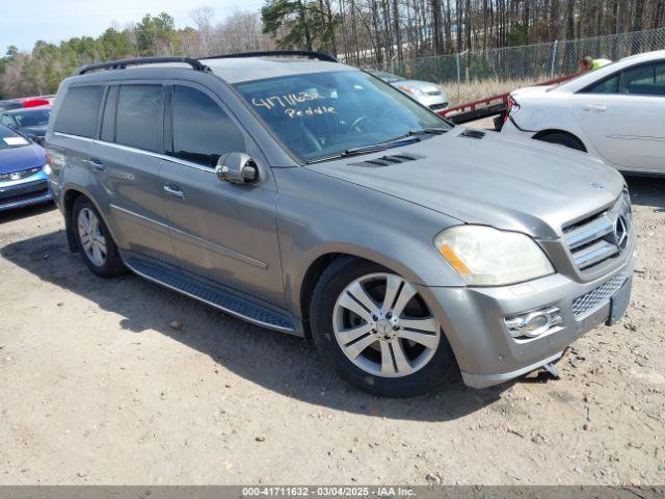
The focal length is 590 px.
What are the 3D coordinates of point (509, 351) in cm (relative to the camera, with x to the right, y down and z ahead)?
(81, 47, 271)

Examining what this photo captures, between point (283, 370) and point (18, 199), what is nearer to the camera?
point (283, 370)

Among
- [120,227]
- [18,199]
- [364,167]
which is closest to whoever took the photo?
[364,167]

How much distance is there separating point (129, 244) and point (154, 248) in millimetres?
441

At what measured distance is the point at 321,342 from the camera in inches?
129

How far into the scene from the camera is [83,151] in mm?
5047

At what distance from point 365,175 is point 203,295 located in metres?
1.54

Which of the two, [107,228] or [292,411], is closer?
[292,411]

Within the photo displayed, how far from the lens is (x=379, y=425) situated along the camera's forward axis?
300cm

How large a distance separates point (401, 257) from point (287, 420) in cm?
109

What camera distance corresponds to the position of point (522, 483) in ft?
8.27

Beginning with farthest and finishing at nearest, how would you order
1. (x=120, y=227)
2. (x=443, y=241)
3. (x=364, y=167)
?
(x=120, y=227) > (x=364, y=167) > (x=443, y=241)

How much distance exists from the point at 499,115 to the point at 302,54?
150 inches

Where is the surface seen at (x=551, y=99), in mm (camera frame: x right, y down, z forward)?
(2483, -1704, 6695)

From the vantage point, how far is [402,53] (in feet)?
123

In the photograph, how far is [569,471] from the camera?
2.56 metres

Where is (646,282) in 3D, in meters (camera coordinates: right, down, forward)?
(2.29, 0.24, 4.30)

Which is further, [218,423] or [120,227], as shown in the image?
[120,227]

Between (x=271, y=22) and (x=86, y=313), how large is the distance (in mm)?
36902

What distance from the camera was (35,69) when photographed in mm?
77625

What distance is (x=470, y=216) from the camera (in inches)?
109

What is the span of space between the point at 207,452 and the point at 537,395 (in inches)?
67.9

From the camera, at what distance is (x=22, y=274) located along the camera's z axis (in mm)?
5898
